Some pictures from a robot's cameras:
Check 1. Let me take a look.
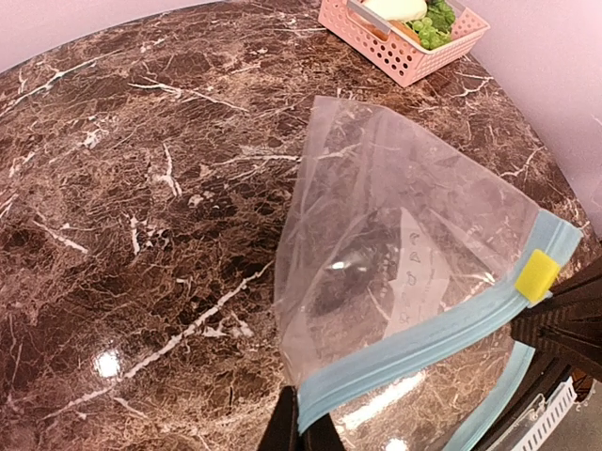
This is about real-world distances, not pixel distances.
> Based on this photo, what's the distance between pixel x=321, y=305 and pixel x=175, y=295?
~135 mm
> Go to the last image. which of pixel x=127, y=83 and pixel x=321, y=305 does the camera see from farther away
pixel x=127, y=83
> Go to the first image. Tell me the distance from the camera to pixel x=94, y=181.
~301 mm
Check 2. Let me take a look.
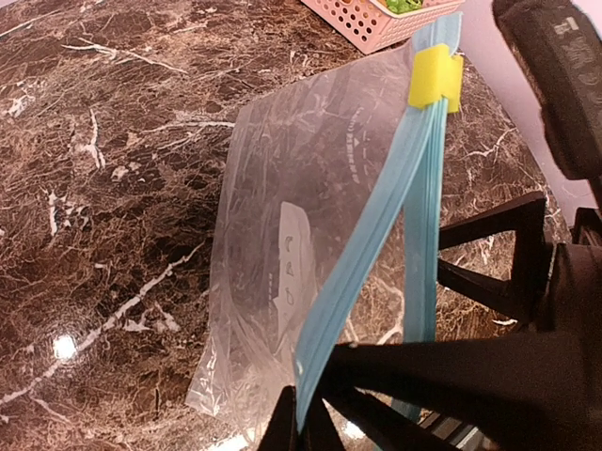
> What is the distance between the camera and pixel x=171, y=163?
~267 mm
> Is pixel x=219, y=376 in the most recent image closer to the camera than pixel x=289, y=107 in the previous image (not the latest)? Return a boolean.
true
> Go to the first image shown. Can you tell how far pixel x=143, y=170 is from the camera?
~316 mm
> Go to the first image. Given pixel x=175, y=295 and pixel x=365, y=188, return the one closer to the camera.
pixel x=175, y=295
